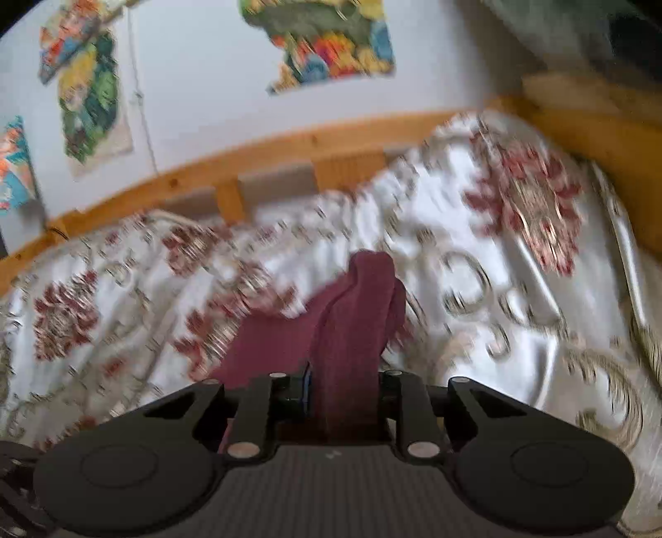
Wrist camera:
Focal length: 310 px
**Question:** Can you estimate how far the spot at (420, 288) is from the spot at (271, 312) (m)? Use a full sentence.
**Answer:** The spot at (420, 288) lies at a distance from the spot at (271, 312) of about 0.145 m.

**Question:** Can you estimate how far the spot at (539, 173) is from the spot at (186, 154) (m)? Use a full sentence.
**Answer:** The spot at (539, 173) lies at a distance from the spot at (186, 154) of about 0.619 m.

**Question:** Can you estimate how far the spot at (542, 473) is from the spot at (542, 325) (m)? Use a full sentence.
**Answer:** The spot at (542, 473) lies at a distance from the spot at (542, 325) of about 0.178 m.

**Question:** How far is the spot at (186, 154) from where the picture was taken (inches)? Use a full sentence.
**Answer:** The z-distance from the camera to the spot at (186, 154) is 21.5 in.

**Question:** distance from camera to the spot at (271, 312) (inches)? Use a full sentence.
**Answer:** The spot at (271, 312) has a depth from the camera of 11.9 in.

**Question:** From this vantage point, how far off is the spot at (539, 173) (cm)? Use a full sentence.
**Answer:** The spot at (539, 173) appears at a camera distance of 25.1 cm.

